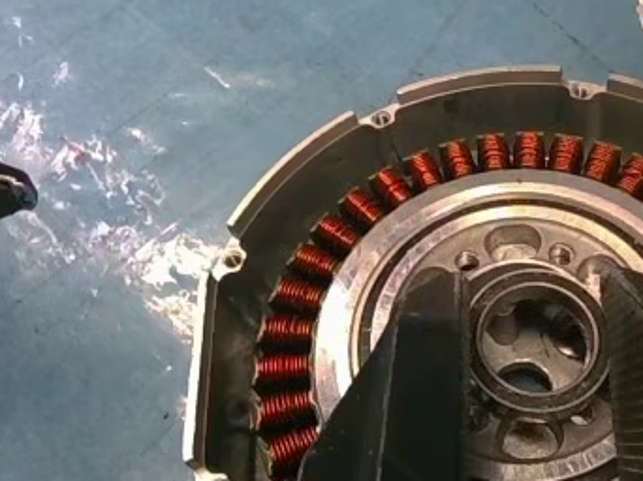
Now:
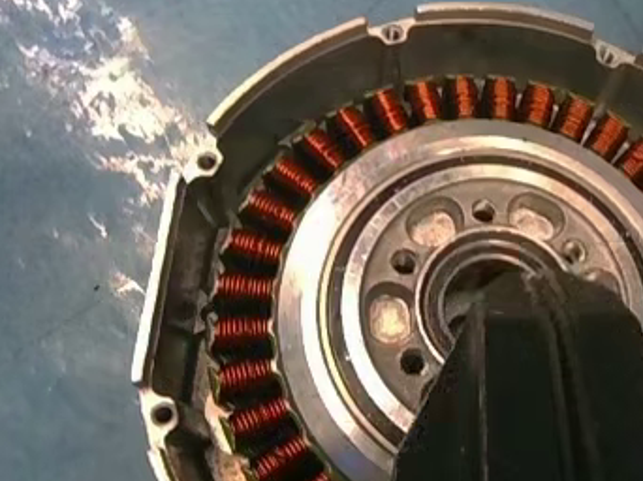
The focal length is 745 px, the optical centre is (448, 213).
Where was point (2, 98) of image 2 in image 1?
[70, 269]
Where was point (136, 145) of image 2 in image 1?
[186, 283]
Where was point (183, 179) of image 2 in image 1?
[212, 277]
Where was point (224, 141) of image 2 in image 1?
[246, 240]
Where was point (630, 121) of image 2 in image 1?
[620, 144]
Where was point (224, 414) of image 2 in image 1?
out of view
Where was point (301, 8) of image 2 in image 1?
hidden
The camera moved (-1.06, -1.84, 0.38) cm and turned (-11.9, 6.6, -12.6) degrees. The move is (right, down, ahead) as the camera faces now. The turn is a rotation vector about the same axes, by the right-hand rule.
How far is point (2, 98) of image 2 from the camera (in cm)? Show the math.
Same point in image 1: (70, 269)
Lens distortion: small
Without the rotation = (70, 269) rotated by (11.9, -6.6, 12.6) degrees = (-39, 11)
Shift in y = 11 - 98 = -87 px
Pixels from centre = 11 - 213 = -202 px
Depth = (focal length * move down - pixels from centre * move ahead) / shift = (745 * (-1.84) - (-202) * 0.38) / (-87) = (-1370.8 - (-76.76)) / (-87) = -1294.04 / (-87) = 14.9 cm
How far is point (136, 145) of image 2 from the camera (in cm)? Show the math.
Same point in image 1: (186, 283)
Lens distortion: small
Without the rotation = (186, 283) rotated by (11.9, -6.6, 12.6) degrees = (90, 56)
Shift in y = 56 - 145 = -89 px
Pixels from centre = 56 - 213 = -157 px
Depth = (focal length * move down - pixels from centre * move ahead) / shift = (745 * (-1.84) - (-157) * 0.38) / (-89) = (-1370.8 - (-59.66)) / (-89) = -1311.14 / (-89) = 14.7 cm
